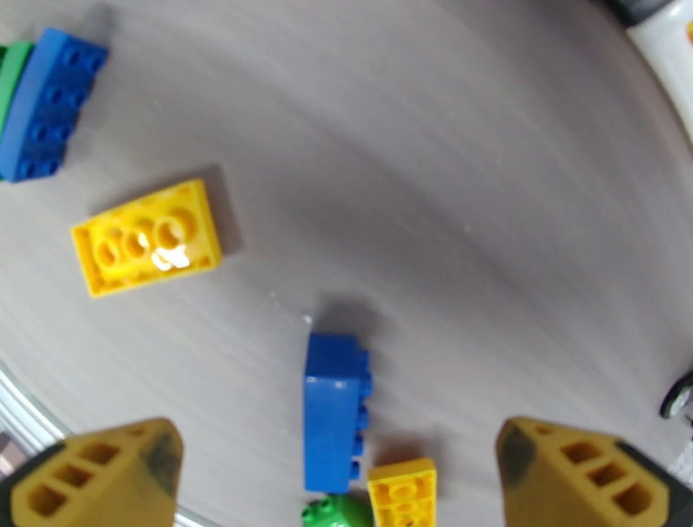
### In a NumPy image array indexed as img[row, col] with row 0 at the top, is the row index of the yellow brick seen at (145, 236) larger than that of the blue brick seen at (334, 406)?
No

### If this image were projected onto a thin translucent screen, which side of the yellow brick seen at (145, 236) would the blue brick seen at (334, 406) seem to be on, left or right, to someone standing behind the screen?
Left

### Sorting by position in the frame with the lowest in the image listed first, which of the blue brick seen at (334, 406) or the yellow brick seen at (145, 236) comes first?
The blue brick

### Would a gripper moving from the blue brick seen at (334, 406) to the yellow brick seen at (145, 236) need to go rightward in the frame?
No

